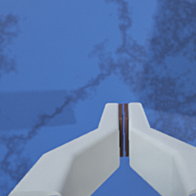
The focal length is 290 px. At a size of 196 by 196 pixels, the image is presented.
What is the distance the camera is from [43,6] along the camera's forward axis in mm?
158

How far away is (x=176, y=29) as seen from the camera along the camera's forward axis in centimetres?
16.7

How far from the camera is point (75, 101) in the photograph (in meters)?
0.17

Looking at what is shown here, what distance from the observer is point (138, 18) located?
164 millimetres
